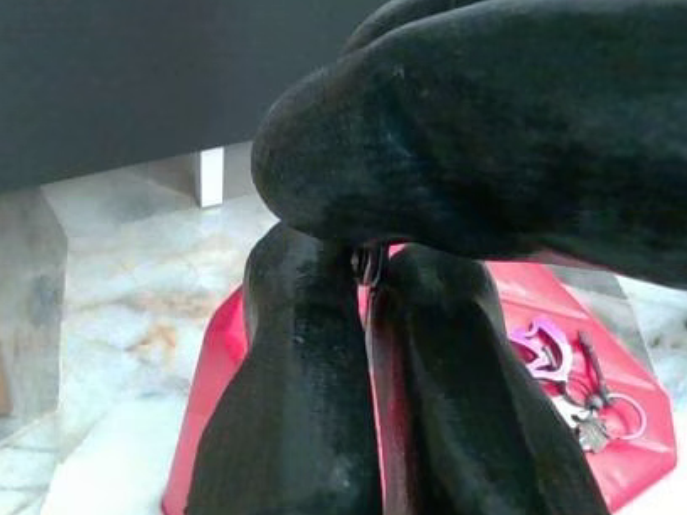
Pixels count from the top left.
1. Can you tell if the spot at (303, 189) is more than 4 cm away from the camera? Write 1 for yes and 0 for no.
1
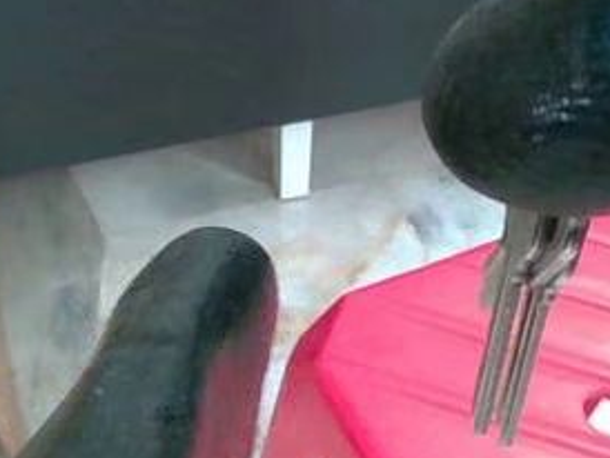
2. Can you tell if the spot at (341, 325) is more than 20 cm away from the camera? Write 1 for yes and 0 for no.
1
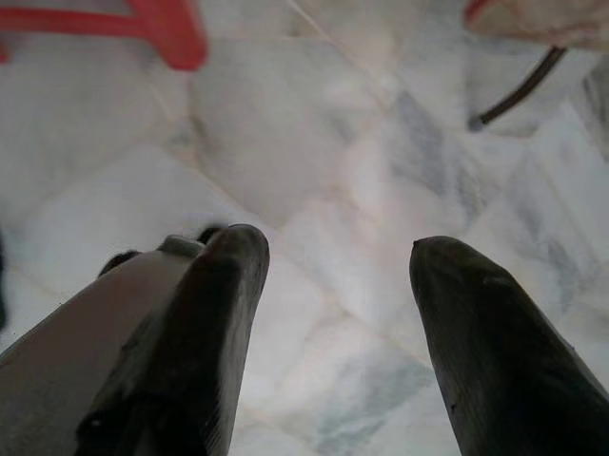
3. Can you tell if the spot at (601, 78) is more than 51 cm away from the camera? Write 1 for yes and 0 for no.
1
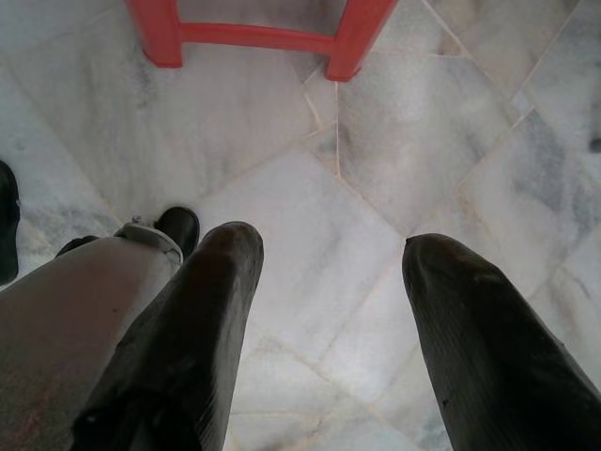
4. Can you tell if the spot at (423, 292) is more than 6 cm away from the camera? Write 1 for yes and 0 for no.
1
